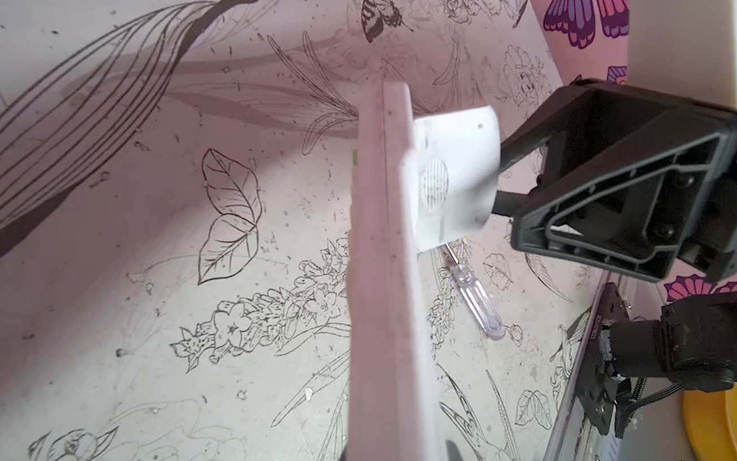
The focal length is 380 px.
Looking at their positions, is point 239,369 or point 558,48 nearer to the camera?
point 239,369

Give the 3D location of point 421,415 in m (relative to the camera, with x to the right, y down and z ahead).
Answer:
(0.009, 0.028, 0.060)

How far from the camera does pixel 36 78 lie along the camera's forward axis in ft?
0.56

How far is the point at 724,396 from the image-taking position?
0.57 meters

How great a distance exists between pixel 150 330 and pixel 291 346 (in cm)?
6.7

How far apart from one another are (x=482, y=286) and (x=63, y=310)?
0.27 m

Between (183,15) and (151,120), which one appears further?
(183,15)

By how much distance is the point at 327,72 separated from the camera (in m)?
0.27

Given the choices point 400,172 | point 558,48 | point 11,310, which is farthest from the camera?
point 558,48

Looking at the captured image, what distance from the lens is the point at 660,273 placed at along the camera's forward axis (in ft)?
0.51

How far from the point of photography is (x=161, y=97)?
0.20 metres

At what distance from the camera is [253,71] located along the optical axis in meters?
0.24

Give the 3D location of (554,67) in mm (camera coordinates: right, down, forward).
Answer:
(289, -235, 578)

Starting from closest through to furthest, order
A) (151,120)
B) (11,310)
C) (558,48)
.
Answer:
(11,310)
(151,120)
(558,48)

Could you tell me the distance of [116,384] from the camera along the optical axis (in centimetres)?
16.2

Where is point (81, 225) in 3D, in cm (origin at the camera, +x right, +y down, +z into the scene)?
(-11.7, -0.2, 16.9)

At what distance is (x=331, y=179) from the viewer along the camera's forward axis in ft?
0.84

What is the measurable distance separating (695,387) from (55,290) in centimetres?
54.1

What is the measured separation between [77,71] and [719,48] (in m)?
0.27

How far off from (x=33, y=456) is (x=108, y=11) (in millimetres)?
179

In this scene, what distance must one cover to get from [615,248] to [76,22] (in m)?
0.26

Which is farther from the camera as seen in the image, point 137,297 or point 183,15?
point 183,15

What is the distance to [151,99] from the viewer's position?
0.650 ft
